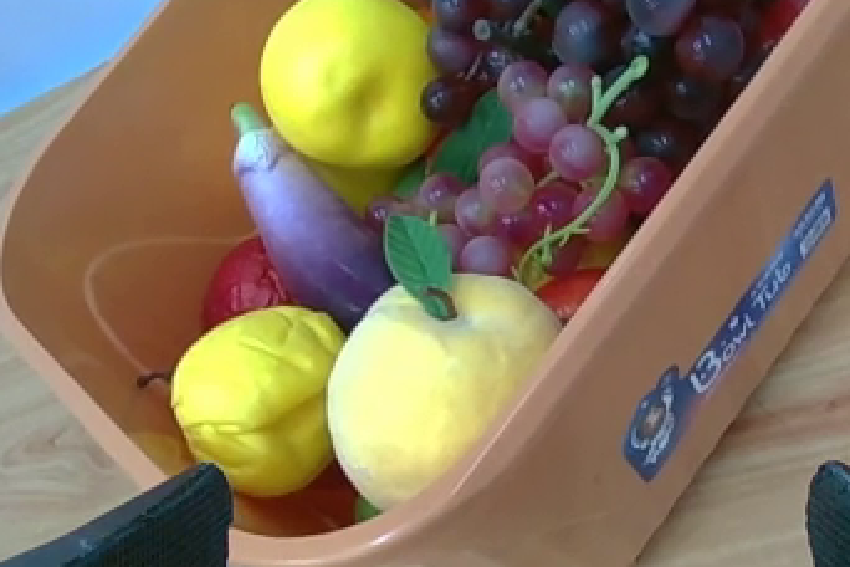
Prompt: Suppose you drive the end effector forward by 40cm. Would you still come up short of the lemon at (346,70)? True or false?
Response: False.

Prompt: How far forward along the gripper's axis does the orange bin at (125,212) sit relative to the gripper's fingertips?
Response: 23.7cm.

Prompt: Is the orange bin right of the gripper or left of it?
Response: Left.

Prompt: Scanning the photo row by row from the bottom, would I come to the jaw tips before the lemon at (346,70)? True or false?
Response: True.

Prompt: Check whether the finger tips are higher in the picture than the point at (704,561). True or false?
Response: True.

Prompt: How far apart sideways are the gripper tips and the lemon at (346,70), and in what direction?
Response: Left: 6.8cm.

